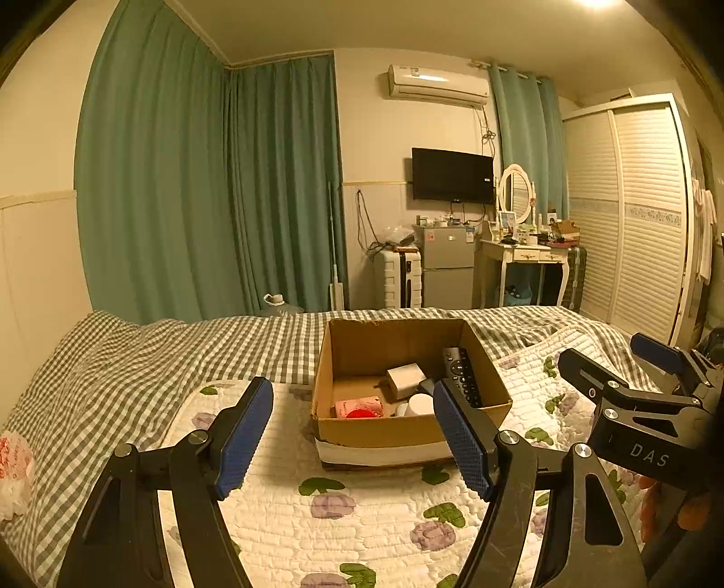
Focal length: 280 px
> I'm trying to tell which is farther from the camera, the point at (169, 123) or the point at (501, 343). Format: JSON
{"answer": "point at (169, 123)"}
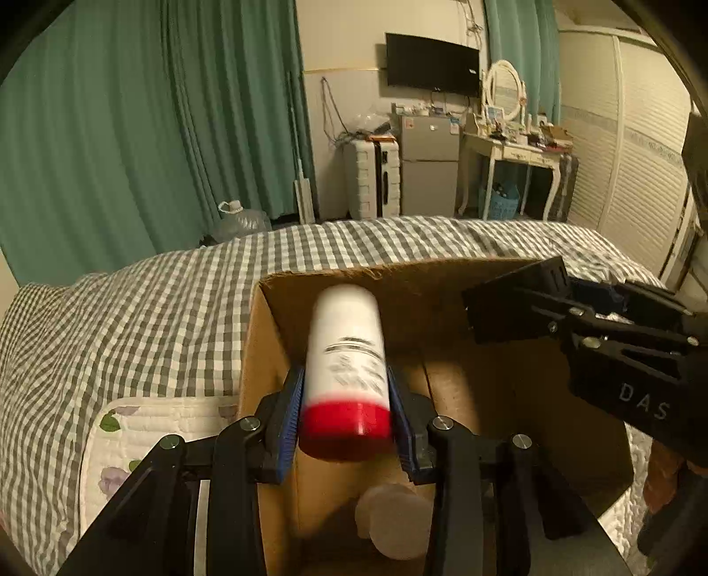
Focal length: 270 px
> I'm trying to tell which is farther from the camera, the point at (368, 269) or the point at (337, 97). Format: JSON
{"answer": "point at (337, 97)"}
